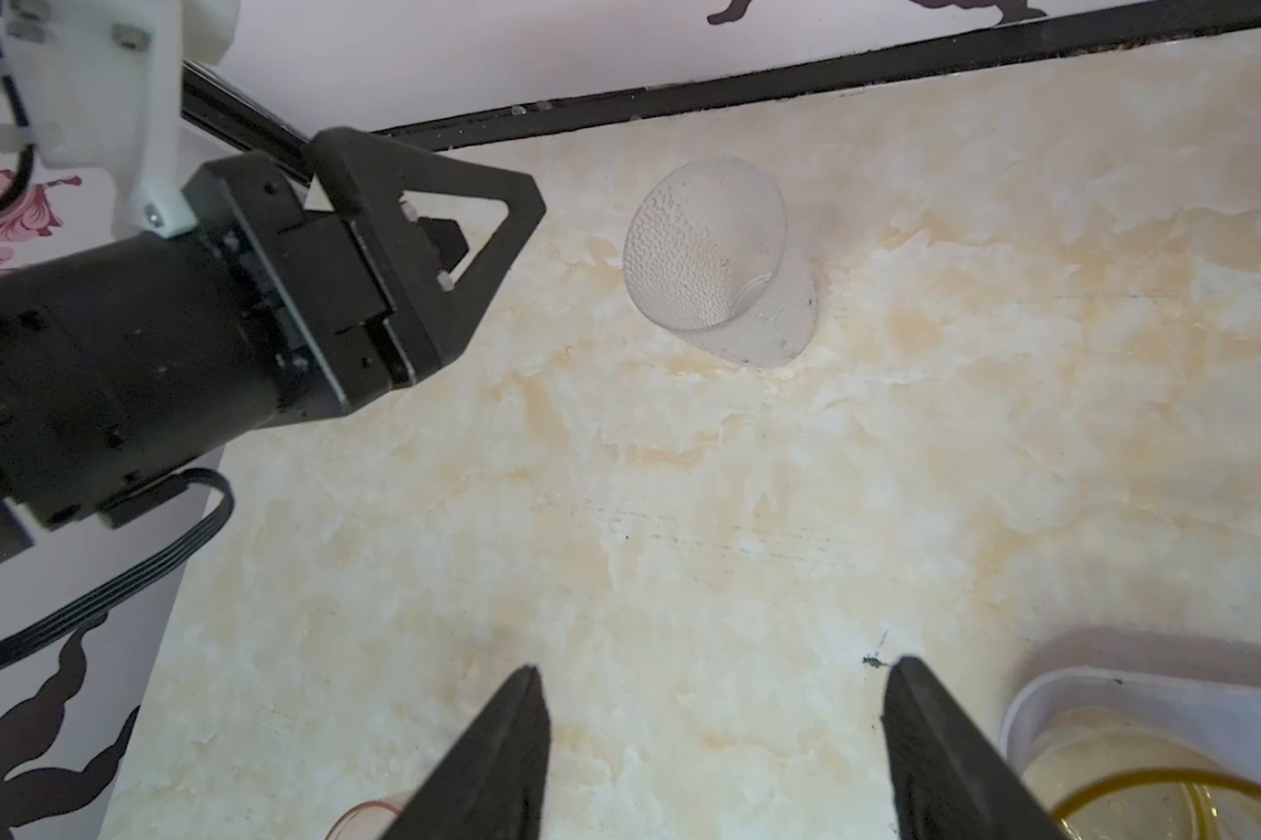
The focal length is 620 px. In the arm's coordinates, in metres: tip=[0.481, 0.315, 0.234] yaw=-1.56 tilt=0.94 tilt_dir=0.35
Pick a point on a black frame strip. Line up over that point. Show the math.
Black frame strip: at (1108, 34)
Spot straight below the gripper: (905, 642)
Error right in the picture ≈ 0.142 m
Error up in the picture ≈ 0.283 m
Picture right, in the arm's axes = (cos(yaw), sin(yaw)) = (cos(-1.56), sin(-1.56)) = (0.011, -1.000)
Picture up, in the arm's axes = (-sin(yaw), cos(yaw)) = (1.000, 0.011)
Move = error right × picture right + error up × picture up = 0.142 × (0.011, -1.000) + 0.283 × (1.000, 0.011) = (0.285, -0.139) m
Target = tip + move = (0.481, 0.315) + (0.285, -0.139) = (0.766, 0.176) m
Length of the move = √(0.285² + (-0.139)²) = 0.317 m
Lined up to begin with (within 0.02 m)? 0.317 ≥ 0.02, so no
